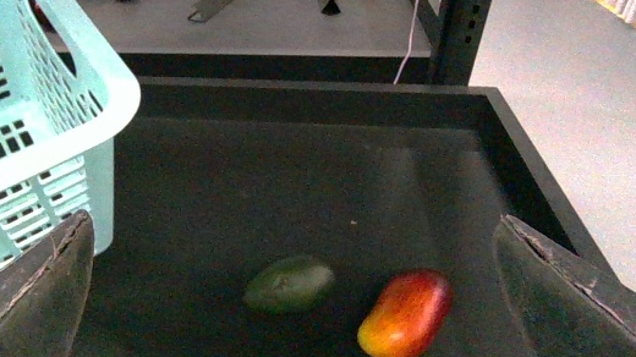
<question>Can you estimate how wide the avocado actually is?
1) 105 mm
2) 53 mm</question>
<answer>2) 53 mm</answer>
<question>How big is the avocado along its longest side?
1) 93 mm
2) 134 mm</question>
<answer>1) 93 mm</answer>
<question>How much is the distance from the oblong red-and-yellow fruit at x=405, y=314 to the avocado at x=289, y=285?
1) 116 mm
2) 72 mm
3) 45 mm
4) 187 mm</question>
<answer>1) 116 mm</answer>
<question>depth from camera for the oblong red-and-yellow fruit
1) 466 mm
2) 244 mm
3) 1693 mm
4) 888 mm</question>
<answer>1) 466 mm</answer>
